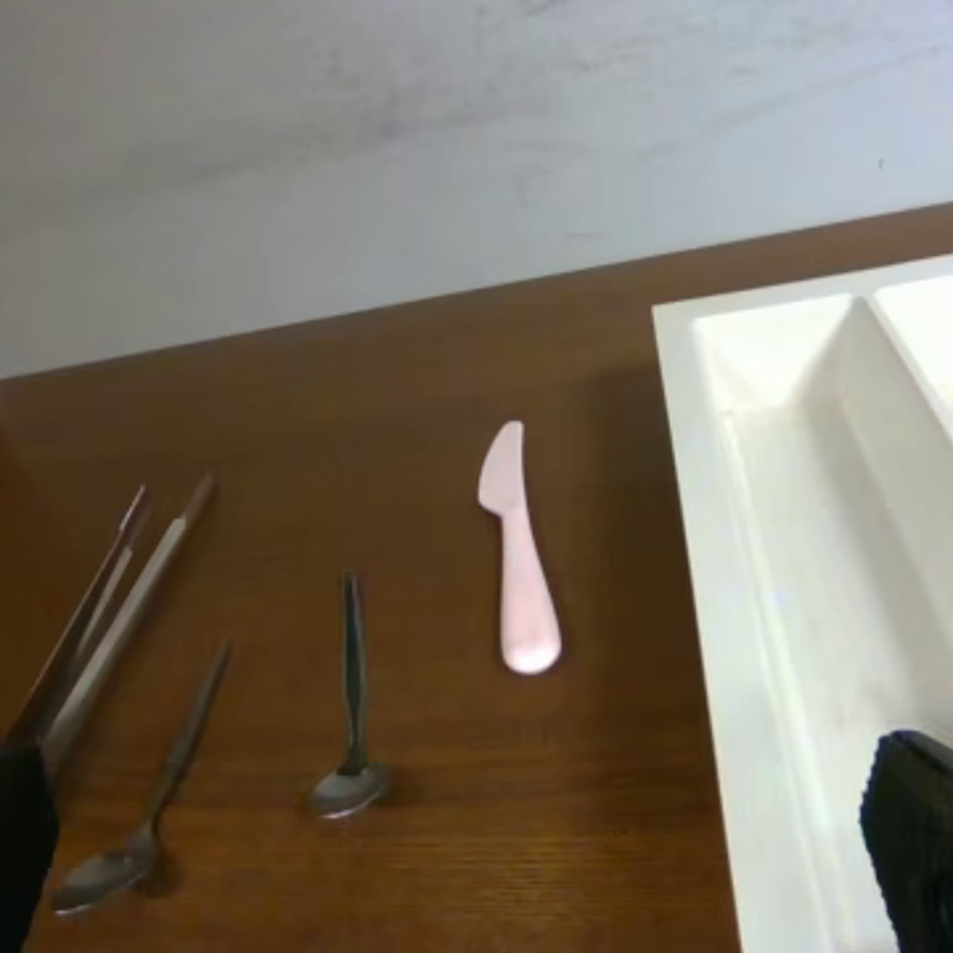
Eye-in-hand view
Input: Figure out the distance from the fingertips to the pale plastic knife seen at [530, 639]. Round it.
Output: about 23 centimeters
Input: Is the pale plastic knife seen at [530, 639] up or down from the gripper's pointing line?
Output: down
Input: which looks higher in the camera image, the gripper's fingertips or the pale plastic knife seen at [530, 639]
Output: the pale plastic knife seen at [530, 639]
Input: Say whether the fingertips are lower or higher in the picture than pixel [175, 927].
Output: higher
